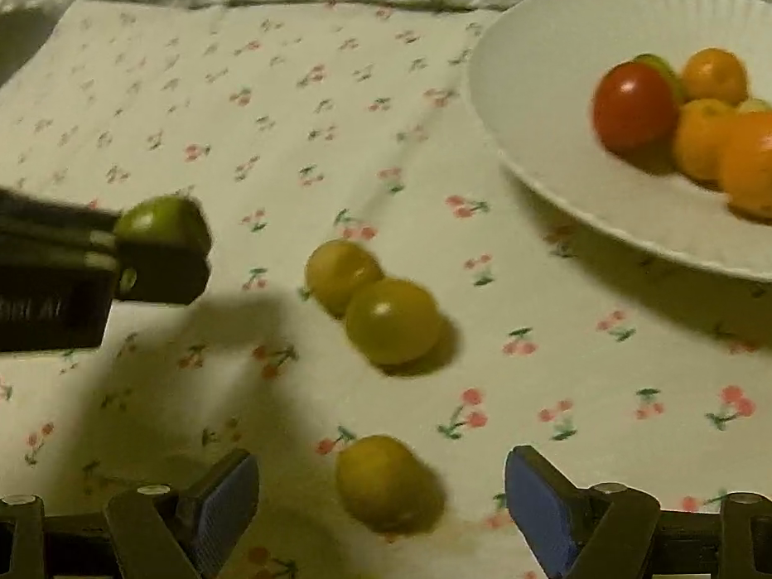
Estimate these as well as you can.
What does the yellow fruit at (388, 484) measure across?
1.0 in.
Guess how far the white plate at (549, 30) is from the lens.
10.6 in.
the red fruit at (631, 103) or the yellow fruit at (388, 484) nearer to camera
The yellow fruit.
